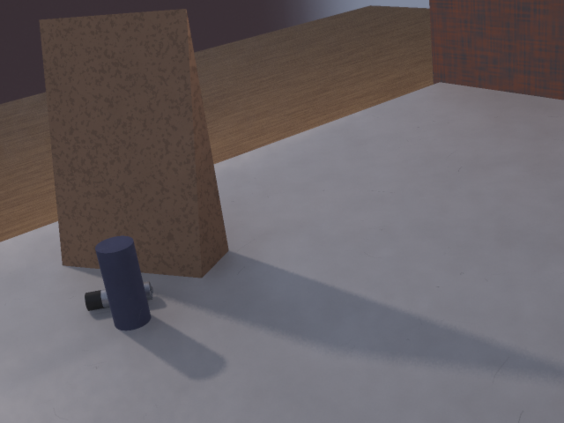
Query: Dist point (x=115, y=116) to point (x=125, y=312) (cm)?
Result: 16.7 cm
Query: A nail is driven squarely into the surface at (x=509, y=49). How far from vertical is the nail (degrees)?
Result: 90 deg
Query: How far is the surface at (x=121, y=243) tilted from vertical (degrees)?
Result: 90 deg
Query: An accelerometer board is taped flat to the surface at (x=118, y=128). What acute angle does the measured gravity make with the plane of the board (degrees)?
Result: 13 deg
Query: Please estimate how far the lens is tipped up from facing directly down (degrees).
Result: 67 deg
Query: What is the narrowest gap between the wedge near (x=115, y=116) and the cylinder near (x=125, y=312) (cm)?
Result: 5.5 cm
